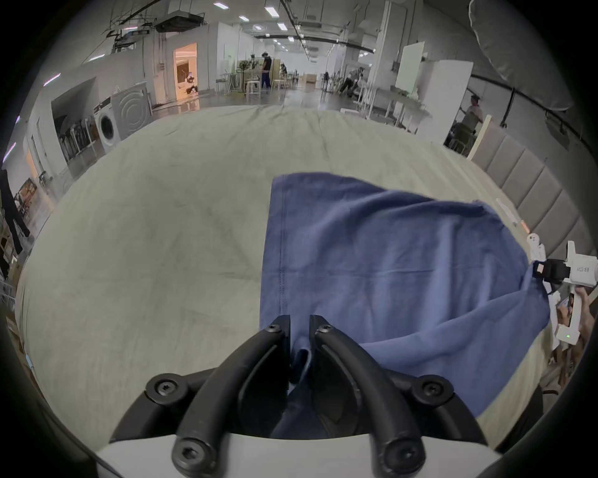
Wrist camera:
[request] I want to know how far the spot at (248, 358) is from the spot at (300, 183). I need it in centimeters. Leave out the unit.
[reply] 16.2
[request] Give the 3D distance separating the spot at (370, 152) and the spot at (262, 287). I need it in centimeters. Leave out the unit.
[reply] 35.7
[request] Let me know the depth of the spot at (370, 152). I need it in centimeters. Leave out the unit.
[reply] 33.8
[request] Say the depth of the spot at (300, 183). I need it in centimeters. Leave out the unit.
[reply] 18.0
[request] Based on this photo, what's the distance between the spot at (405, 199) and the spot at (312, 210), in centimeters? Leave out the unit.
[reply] 12.5
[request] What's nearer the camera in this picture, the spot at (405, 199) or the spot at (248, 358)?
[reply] spot at (248, 358)
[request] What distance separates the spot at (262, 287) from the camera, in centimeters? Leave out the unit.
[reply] 13.0
